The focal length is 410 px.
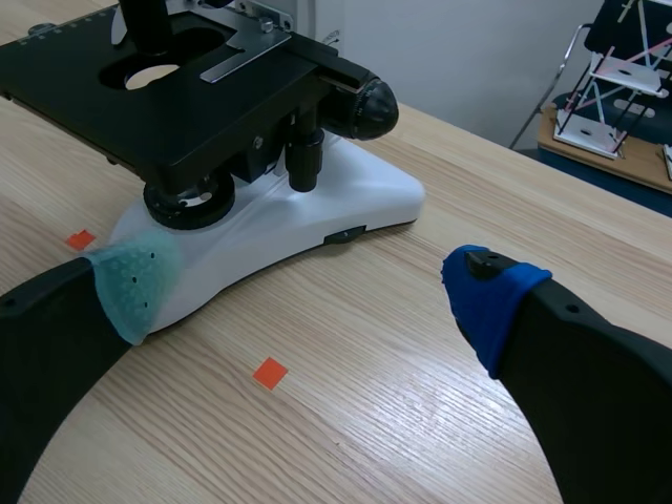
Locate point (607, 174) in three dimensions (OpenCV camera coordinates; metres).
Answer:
(0.654, -0.185, 1.004)

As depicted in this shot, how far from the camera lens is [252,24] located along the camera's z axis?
254 mm

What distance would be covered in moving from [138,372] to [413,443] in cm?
20.9

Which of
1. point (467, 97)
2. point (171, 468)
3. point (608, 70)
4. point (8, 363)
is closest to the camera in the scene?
point (8, 363)

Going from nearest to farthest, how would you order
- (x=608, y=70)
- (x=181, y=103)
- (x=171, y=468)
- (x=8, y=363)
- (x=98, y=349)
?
(x=8, y=363)
(x=98, y=349)
(x=181, y=103)
(x=171, y=468)
(x=608, y=70)

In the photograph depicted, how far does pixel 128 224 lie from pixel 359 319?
19.6 centimetres

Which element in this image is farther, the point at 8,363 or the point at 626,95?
the point at 626,95

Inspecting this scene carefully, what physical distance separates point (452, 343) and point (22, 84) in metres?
0.332

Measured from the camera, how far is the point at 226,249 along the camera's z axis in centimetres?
30.8

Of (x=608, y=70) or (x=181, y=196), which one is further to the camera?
(x=608, y=70)

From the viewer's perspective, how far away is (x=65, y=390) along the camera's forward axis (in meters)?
0.094

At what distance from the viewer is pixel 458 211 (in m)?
0.445

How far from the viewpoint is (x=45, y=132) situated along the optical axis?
1.472 ft

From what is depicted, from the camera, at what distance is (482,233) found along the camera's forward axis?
0.429 meters

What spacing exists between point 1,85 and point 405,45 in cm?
126.0

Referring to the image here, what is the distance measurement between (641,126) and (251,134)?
1.280 m

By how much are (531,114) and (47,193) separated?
1.290m

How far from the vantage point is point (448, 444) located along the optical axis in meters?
0.297

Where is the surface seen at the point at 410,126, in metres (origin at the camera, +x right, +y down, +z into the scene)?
(0.087, -0.160, 0.532)

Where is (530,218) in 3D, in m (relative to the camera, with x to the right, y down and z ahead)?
(0.207, -0.034, 0.450)

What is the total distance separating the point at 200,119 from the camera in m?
0.193

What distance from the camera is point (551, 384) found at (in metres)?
0.086

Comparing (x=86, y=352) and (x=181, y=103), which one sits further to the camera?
(x=181, y=103)
